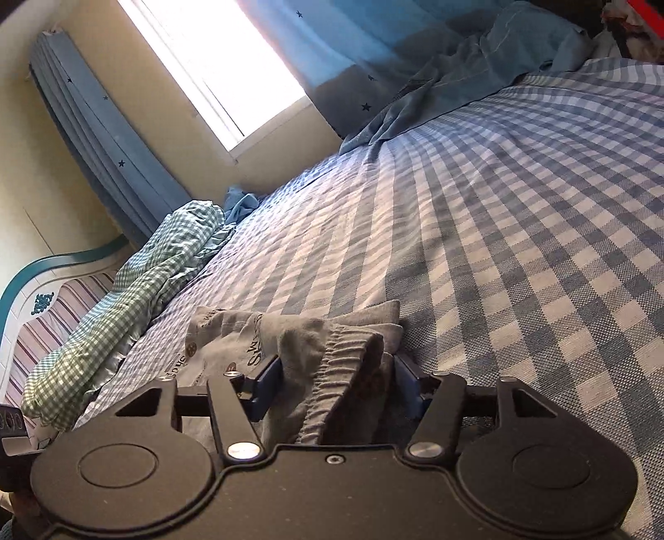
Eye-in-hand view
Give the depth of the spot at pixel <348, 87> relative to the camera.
41 inches
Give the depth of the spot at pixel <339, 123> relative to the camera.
43 inches
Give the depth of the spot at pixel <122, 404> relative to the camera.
3 inches
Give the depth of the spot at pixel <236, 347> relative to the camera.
8 inches
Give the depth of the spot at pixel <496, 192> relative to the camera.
9 inches
